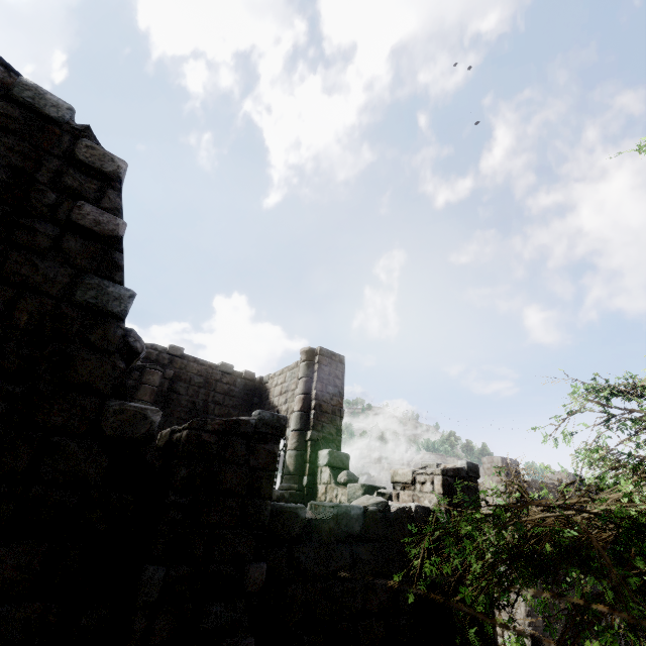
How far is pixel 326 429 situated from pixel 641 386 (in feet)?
26.5

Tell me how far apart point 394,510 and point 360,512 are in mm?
1391

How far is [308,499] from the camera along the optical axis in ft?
31.4

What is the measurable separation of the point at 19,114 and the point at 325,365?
31.4ft

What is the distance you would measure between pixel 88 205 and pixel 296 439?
8489mm

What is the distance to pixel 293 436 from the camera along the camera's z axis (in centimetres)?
1062

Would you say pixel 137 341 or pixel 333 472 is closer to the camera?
pixel 137 341

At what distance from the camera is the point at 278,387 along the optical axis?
13883mm

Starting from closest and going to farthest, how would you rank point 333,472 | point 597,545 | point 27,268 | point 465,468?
point 597,545, point 27,268, point 465,468, point 333,472

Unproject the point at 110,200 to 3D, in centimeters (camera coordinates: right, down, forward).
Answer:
(-303, -175, 460)

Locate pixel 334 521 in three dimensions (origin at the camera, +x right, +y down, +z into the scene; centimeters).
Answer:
(18, 310, 505)

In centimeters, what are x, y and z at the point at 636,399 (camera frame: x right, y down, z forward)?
(316, 77, 325)

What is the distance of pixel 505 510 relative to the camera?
2219mm

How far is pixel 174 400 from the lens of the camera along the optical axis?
42.5ft

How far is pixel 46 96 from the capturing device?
176 inches

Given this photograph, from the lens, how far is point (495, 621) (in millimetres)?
470

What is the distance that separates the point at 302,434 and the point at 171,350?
6789 mm

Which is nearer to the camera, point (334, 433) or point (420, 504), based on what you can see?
point (420, 504)

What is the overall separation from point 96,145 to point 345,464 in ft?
31.3

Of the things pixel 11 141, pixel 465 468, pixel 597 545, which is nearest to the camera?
pixel 597 545

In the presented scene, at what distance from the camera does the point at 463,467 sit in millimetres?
6883

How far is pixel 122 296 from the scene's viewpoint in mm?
4258

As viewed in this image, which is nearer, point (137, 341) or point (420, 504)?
point (137, 341)
